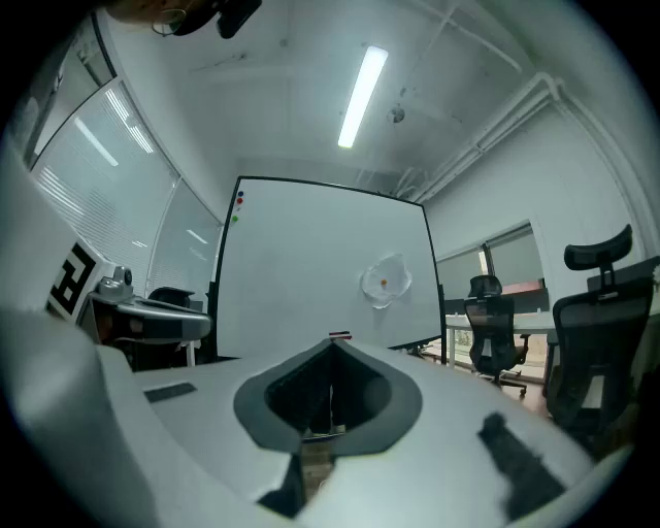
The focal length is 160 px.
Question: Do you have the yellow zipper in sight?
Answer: no

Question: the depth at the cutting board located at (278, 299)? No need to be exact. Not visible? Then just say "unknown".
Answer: unknown

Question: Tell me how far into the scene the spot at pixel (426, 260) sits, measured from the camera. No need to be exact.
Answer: 0.9 m

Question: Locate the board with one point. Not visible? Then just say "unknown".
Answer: (308, 269)

